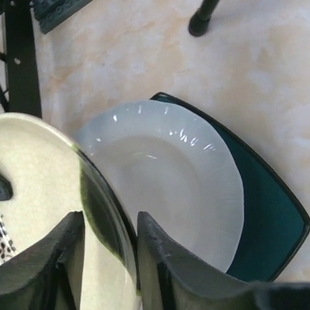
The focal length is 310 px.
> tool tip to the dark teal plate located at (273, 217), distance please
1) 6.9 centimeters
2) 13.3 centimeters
2
